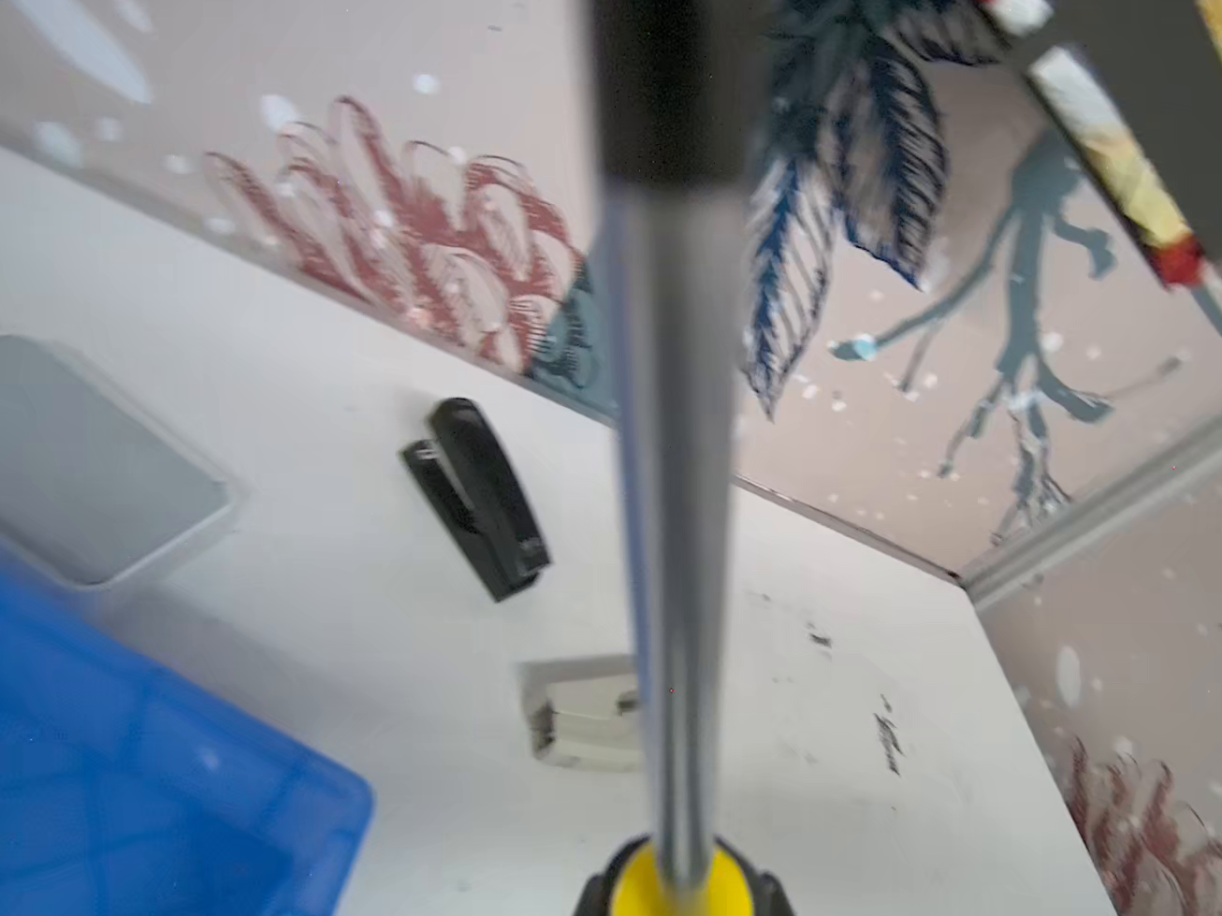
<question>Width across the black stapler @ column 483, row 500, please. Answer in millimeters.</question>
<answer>50</answer>
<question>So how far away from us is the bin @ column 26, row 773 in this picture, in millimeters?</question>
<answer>197</answer>
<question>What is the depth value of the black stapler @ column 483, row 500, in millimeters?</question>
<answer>335</answer>
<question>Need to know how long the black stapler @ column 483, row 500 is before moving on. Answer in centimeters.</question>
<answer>10.2</answer>
